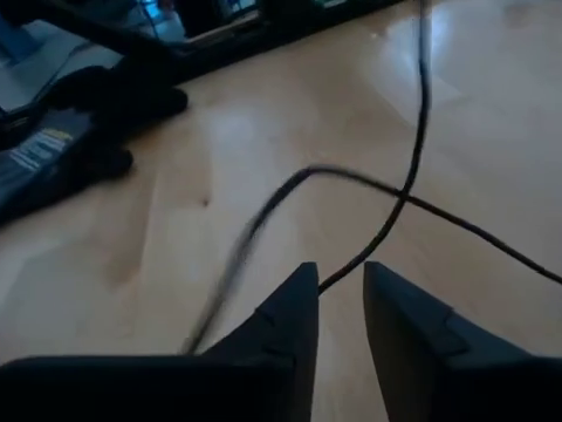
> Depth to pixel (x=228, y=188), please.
23.9cm
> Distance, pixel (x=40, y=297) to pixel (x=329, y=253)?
16.4cm
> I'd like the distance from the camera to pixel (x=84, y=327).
18.7cm
